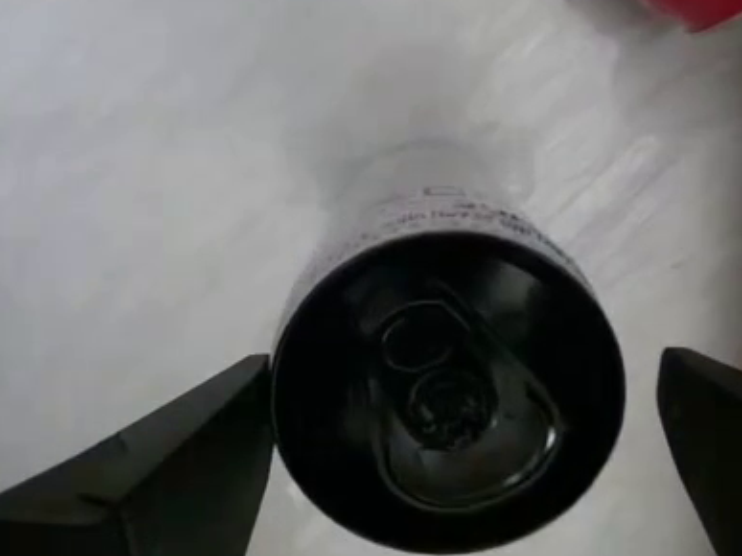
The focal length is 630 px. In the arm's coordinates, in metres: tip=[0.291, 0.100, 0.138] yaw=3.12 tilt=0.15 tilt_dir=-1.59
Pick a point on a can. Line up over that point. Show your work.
Can: at (447, 401)
Going straight down, the gripper lands at: (463, 394)
Gap right in the image ≈ -0.003 m
Gap up in the image ≈ 0.001 m
Image right, in the arm's axes = (cos(yaw), sin(yaw)) = (cos(3.12), sin(3.12)) = (-1.000, 0.022)
Image up, in the arm's axes = (-sin(yaw), cos(yaw)) = (-0.022, -1.000)
Move = gap right × image right + gap up × image up = -0.003 × (-1.000, 0.022) + 0.001 × (-0.022, -1.000) = (0.003, -0.001) m
Goal = tip + move = (0.291, 0.100) + (0.003, -0.001) = (0.294, 0.099) m
Distance to move = √(0.003² + (-0.001)²) = 0.003 m
Lined up to begin with (within 0.02 m)? 0.003 < 0.02, so yes
